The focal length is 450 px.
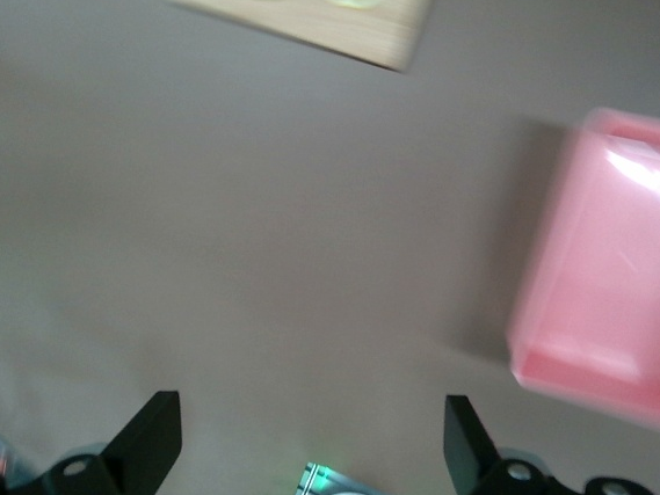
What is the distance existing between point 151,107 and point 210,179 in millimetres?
140

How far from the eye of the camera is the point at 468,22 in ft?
1.83

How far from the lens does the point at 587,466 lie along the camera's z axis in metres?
0.62

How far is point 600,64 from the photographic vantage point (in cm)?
53.3

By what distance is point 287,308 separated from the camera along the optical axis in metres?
0.68

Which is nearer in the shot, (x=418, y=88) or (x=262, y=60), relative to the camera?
(x=418, y=88)

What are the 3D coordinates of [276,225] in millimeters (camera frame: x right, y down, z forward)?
(-78, -33, 664)

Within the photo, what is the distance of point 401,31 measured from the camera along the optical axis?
569 mm

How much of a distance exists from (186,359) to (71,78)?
475mm

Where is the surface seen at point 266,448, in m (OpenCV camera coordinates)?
(-0.103, 0.326, 0.736)

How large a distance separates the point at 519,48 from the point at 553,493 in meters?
0.58

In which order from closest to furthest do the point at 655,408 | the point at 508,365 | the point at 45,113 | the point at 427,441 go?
1. the point at 655,408
2. the point at 508,365
3. the point at 427,441
4. the point at 45,113

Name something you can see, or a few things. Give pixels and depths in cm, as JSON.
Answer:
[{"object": "salmon-pink bin", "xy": [622, 296], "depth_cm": 57.6}]

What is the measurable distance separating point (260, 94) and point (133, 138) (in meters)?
0.21

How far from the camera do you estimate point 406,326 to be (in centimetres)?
64.8

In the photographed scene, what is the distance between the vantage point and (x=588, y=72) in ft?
1.76

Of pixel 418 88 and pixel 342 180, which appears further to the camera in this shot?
pixel 342 180

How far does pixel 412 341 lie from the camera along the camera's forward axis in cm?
65.0
